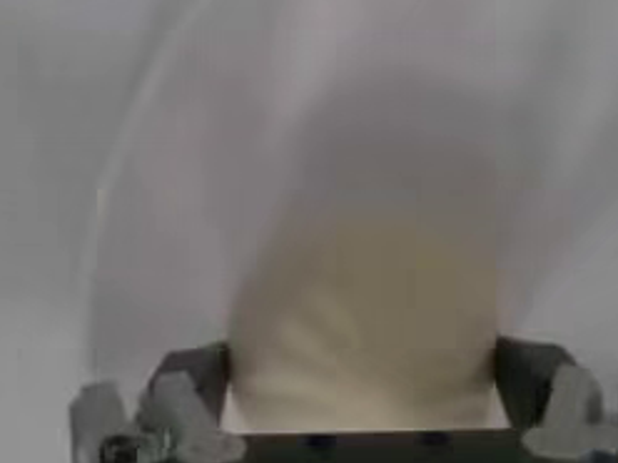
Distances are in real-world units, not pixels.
The direct distance between pixel (604, 272) and pixel (429, 133) works out to 6.7 centimetres.
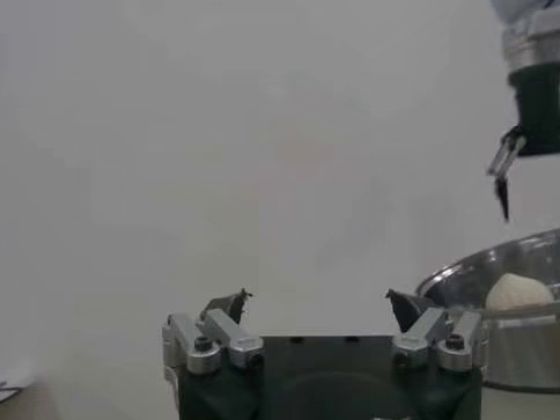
The direct distance between pixel (558, 64) and pixel (102, 184) works out to 73.1 centimetres.
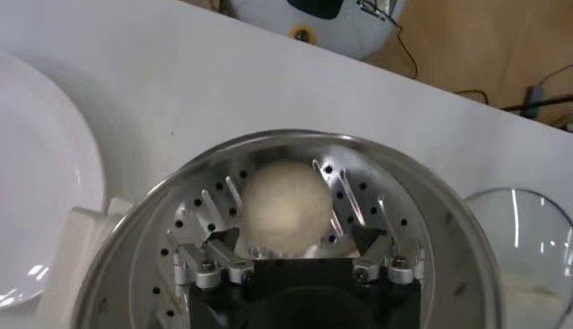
The direct distance between pixel (191, 123) and pixel (43, 156) works out to 17.6 centimetres.
